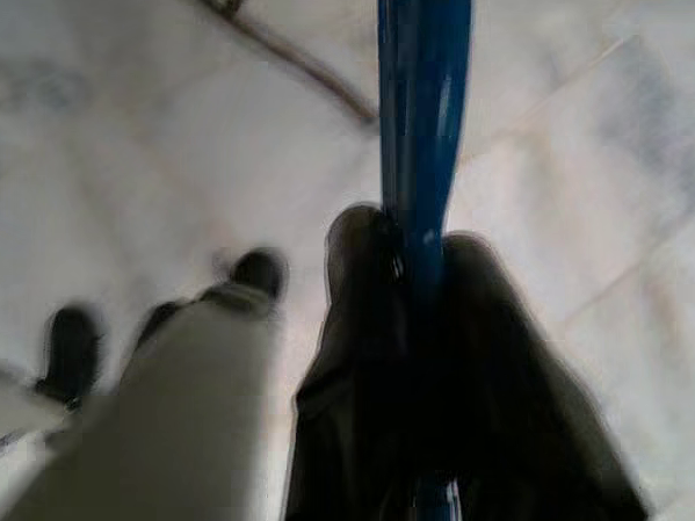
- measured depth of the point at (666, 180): 69.3 cm
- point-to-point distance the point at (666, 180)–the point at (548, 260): 21.6 cm
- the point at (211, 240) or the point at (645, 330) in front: the point at (211, 240)
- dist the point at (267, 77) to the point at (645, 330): 65.3 cm
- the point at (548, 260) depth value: 67.6 cm
